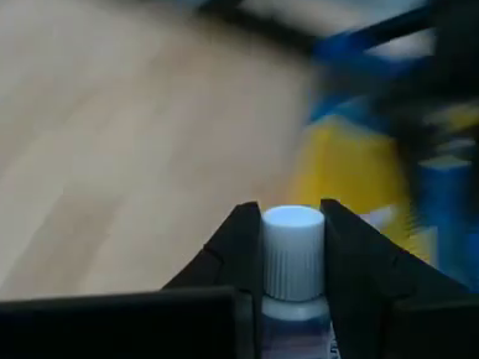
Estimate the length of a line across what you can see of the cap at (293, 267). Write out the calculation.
Actual size ≈ 2.2 cm
Endpoints: (293, 206), (293, 301)
Size in the image = 301 - 206 = 95 px
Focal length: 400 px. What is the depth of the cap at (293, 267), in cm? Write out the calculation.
Distance from the camera = focal length × actual size / size in the image = 400 × 2.2 / 95 = 9.3 cm
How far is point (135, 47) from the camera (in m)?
0.46
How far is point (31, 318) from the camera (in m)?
0.04
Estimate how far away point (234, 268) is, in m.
0.07
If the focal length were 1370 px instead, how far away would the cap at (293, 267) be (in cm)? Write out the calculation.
Distance from the camera = focal length × actual size / size in the image = 1370 × 2.2 / 95 = 31.7 cm
